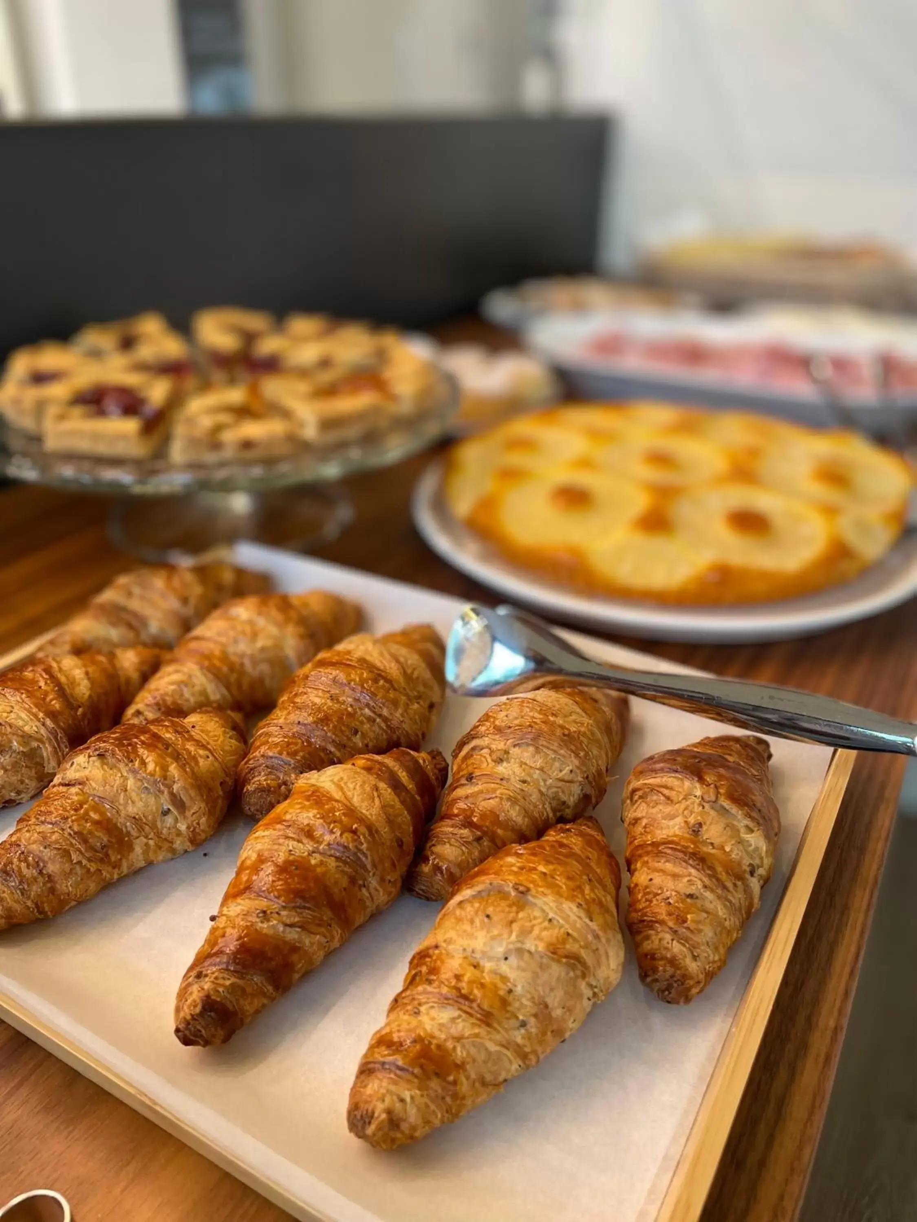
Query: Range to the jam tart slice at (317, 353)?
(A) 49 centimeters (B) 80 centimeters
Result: B
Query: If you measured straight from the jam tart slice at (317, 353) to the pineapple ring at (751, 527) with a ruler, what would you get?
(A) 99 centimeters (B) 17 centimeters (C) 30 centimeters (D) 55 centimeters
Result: C
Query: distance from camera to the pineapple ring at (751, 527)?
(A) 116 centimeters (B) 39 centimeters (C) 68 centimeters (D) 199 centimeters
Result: C
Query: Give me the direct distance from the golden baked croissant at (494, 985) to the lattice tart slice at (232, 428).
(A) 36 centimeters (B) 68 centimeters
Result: A
